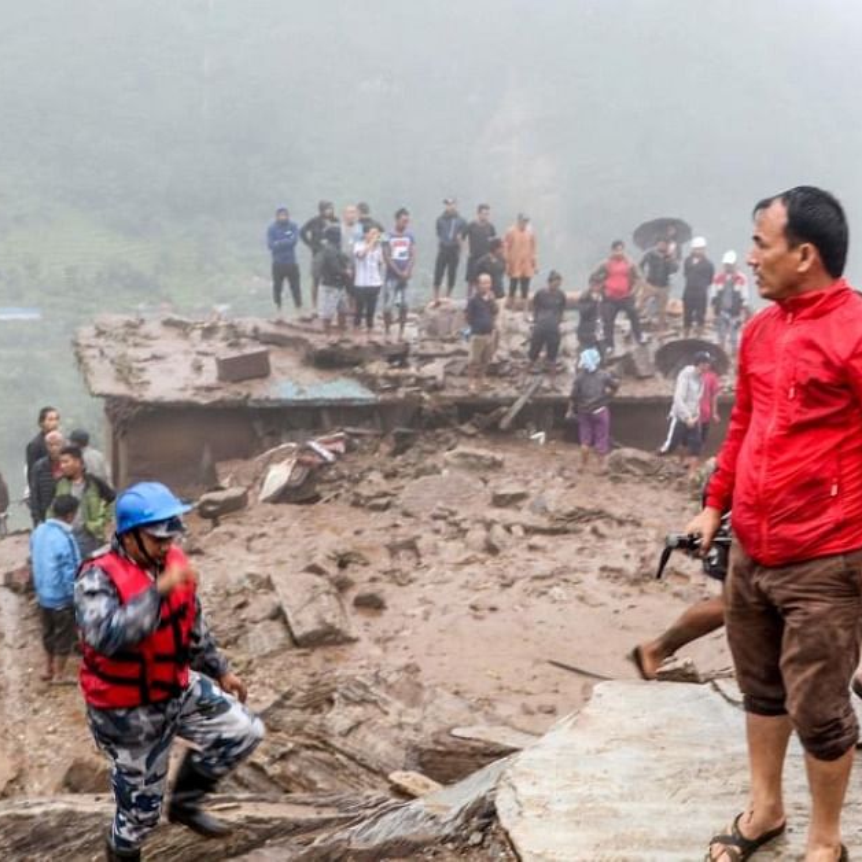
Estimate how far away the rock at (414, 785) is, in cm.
503.5
